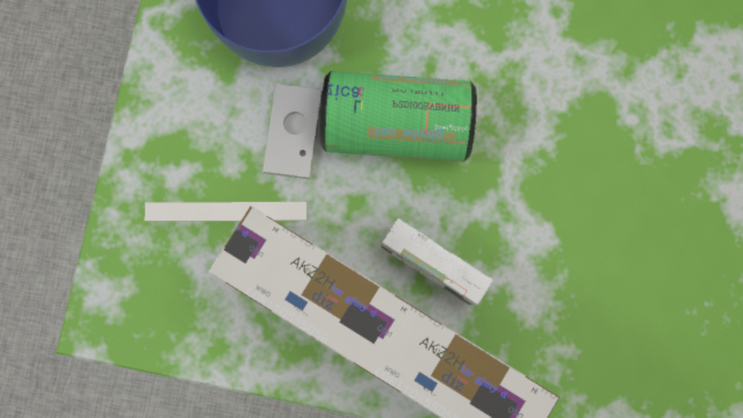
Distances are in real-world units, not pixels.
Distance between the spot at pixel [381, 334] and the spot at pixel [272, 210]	20.5 cm
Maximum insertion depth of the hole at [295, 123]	0.9 cm
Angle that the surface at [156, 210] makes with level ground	0°
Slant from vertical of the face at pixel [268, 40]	90°
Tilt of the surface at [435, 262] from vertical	90°
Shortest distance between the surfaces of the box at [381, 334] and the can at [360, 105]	7.2 cm
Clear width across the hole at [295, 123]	2.0 cm
